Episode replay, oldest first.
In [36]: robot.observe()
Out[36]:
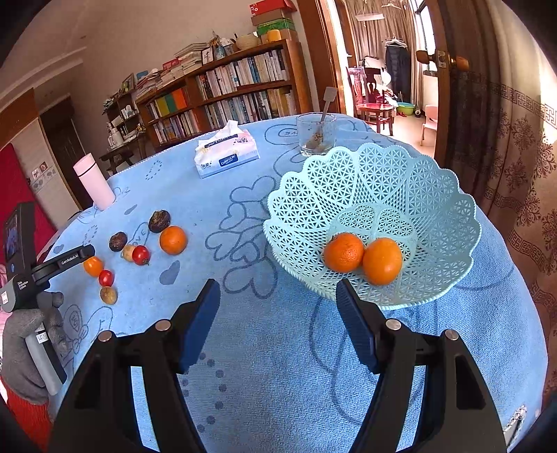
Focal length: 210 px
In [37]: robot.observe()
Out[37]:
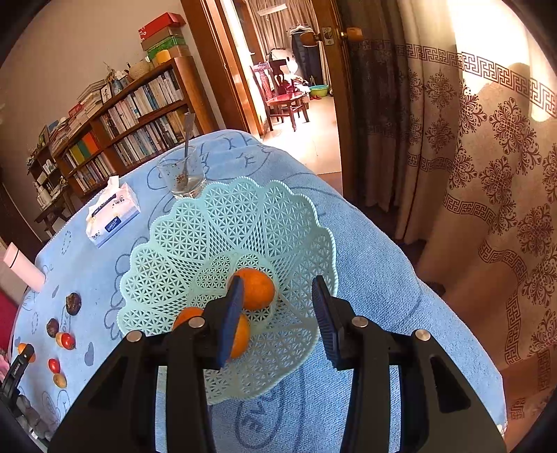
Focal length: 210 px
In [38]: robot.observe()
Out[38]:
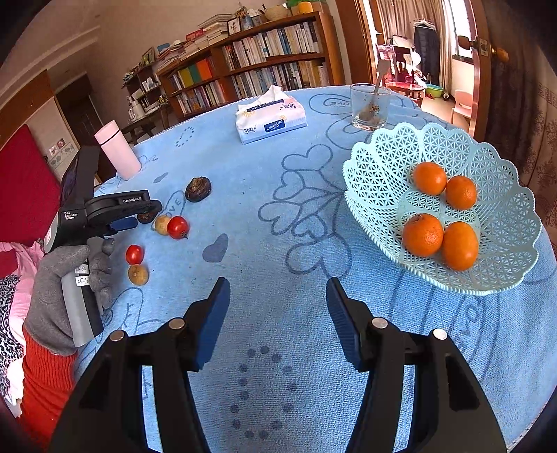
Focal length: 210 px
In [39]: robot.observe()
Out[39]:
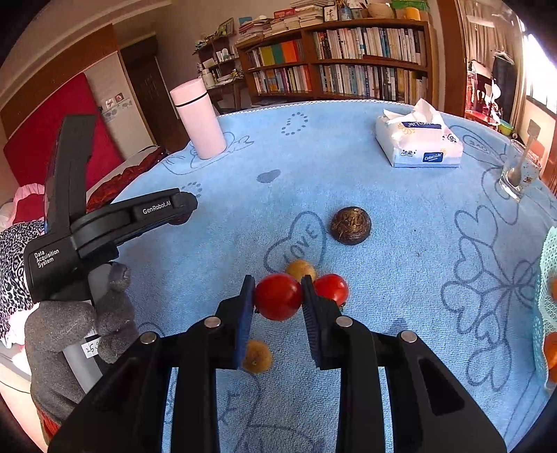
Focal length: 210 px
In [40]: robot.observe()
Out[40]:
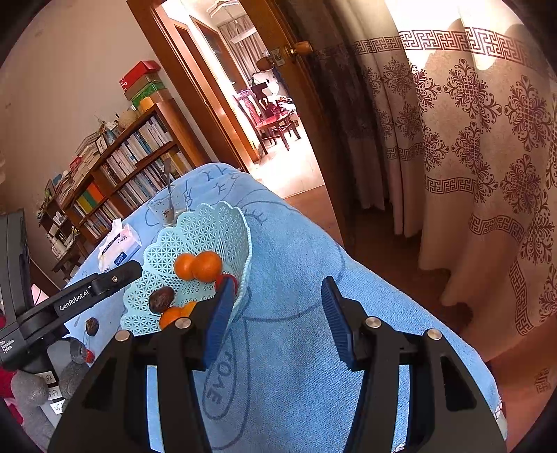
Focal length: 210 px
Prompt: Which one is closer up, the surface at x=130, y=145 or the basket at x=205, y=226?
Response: The basket at x=205, y=226

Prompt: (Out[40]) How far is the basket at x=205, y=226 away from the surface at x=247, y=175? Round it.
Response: Around 6 inches

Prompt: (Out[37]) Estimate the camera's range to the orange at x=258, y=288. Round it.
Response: Around 7 inches

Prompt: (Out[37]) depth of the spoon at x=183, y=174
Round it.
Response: Around 12 inches

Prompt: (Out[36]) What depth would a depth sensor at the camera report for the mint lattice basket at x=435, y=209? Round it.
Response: Around 8 inches

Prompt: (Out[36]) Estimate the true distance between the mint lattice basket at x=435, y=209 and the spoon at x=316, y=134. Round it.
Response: Around 9 inches

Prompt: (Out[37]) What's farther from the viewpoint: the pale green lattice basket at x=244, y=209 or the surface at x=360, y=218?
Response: The pale green lattice basket at x=244, y=209

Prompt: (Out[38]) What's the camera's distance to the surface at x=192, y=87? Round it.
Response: Around 59 inches

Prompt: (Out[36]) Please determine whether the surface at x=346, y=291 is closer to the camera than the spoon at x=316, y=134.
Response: Yes

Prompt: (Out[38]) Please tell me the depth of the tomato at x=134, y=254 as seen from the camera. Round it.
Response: Around 9 inches

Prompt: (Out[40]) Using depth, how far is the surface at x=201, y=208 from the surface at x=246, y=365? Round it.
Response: Around 8 inches

